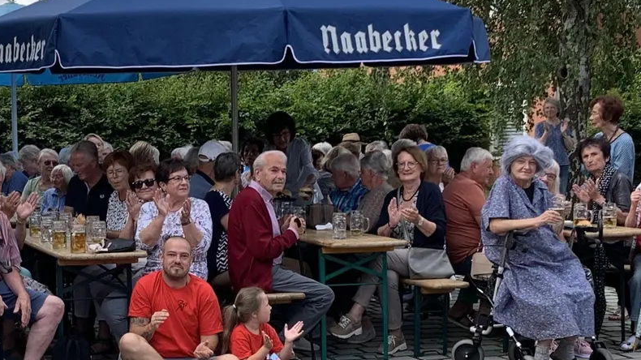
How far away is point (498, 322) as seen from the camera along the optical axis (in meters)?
7.50

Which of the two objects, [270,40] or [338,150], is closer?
[270,40]

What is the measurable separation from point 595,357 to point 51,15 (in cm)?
389

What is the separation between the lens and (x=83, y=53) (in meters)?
7.07

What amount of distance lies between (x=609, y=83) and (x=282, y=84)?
5613mm

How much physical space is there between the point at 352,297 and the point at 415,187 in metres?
0.94

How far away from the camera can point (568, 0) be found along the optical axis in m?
15.9

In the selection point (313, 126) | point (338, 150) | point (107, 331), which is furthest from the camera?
point (313, 126)

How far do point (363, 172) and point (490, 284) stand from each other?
182 cm

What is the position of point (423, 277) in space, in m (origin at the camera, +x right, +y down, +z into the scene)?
(0.70, 0.67, 8.38)

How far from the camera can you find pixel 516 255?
749 cm

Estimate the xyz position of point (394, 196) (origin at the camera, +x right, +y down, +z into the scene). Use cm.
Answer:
(52, 12, 861)

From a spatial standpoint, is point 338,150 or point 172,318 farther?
point 338,150

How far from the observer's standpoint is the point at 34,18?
7.50 meters

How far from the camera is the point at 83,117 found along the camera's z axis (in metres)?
18.5

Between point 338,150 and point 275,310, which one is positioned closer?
point 275,310

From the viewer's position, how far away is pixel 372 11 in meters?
7.51

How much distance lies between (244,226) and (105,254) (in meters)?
0.87

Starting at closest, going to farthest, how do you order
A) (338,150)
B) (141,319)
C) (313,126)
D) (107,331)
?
(141,319) → (107,331) → (338,150) → (313,126)

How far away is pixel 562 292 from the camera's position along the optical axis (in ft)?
24.0

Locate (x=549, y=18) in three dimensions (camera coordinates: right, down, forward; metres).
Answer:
(3.12, -2.20, 16.63)

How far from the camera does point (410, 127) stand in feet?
35.6

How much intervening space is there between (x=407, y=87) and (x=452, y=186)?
11.1 m
